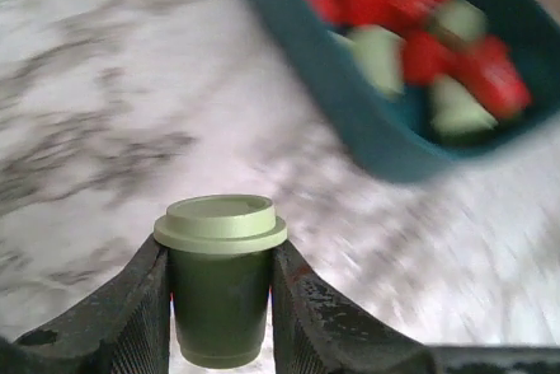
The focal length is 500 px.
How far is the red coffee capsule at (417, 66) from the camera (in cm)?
32.4
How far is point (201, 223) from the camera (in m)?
0.126
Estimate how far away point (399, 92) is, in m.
0.355
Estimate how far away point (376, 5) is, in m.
0.353
